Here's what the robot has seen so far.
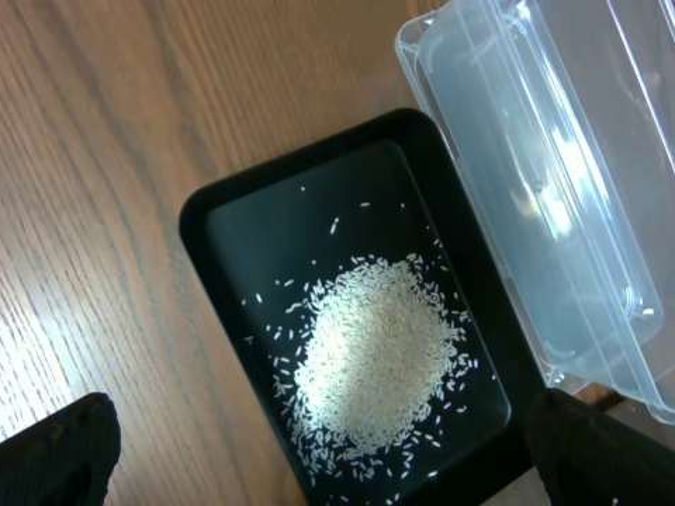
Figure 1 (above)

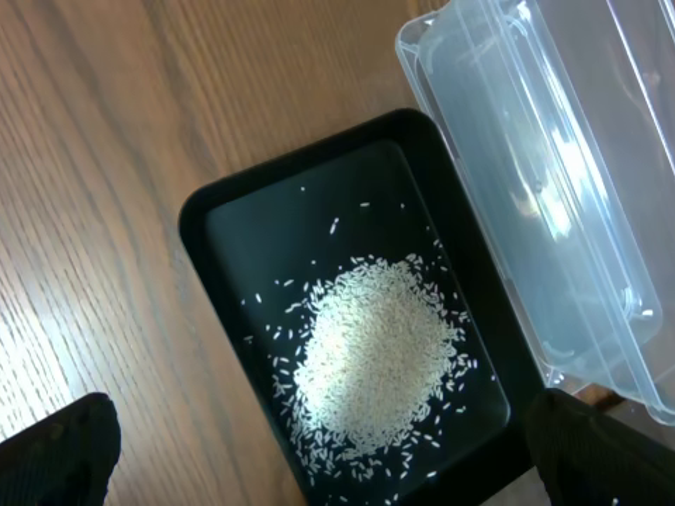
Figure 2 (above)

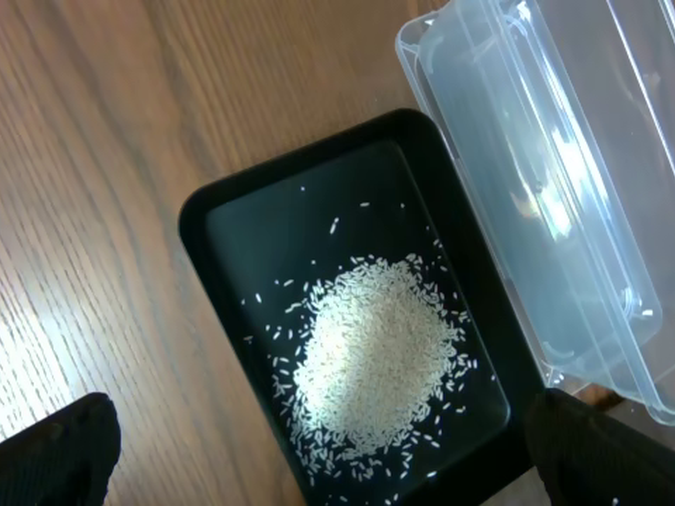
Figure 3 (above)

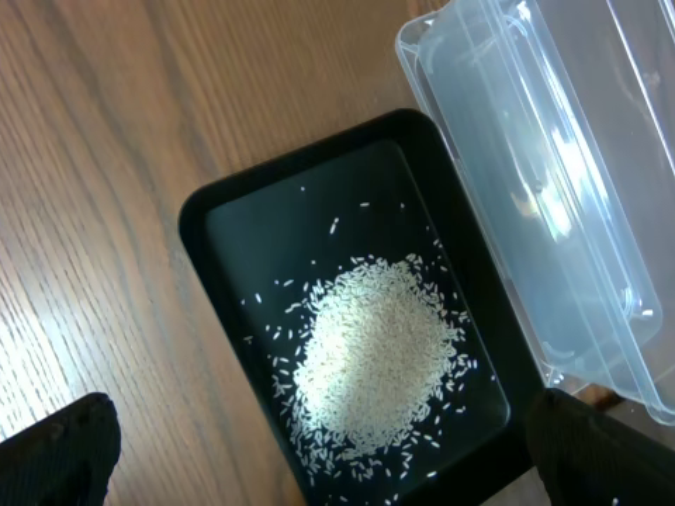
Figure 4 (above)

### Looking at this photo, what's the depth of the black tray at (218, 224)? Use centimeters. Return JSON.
{"result_cm": 30.2}

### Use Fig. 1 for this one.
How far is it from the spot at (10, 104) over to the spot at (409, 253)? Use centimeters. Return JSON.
{"result_cm": 27.8}

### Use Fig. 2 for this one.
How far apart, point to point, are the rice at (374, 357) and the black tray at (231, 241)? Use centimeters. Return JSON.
{"result_cm": 13.2}

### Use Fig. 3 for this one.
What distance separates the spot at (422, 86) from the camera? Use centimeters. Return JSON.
{"result_cm": 35.0}

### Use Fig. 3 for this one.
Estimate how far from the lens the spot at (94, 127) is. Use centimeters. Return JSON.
{"result_cm": 28.0}

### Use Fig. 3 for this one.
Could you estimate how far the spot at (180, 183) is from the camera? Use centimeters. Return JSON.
{"result_cm": 29.5}

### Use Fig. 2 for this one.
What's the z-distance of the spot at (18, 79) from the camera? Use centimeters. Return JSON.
{"result_cm": 26.8}

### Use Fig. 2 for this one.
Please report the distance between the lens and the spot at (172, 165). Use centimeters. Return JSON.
{"result_cm": 29.4}

